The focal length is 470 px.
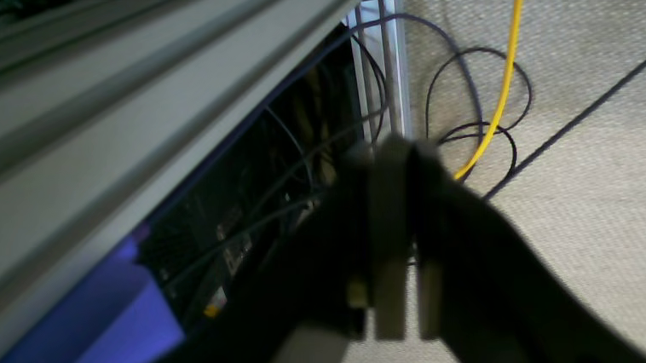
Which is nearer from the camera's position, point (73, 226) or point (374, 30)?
point (73, 226)

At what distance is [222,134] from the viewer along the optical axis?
0.790 feet

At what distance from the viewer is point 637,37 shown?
1.807 ft

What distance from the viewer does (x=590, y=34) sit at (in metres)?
0.569

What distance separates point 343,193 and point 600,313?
917mm

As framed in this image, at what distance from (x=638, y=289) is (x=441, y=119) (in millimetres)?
488

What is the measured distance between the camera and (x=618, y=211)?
2.256ft

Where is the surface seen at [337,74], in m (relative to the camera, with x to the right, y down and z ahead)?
(0.024, -0.148, 0.663)

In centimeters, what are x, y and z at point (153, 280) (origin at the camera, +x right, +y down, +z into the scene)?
(-5.6, 3.4, 16.9)

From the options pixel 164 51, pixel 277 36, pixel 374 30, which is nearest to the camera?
pixel 164 51

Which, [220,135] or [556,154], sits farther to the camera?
[556,154]

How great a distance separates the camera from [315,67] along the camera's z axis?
2.220ft

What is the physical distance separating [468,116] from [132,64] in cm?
57.4

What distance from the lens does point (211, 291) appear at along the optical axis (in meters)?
0.582

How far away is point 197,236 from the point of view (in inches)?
21.69

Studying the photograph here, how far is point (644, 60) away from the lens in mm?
561

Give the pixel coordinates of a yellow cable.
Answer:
(513, 29)

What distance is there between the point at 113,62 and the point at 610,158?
686mm
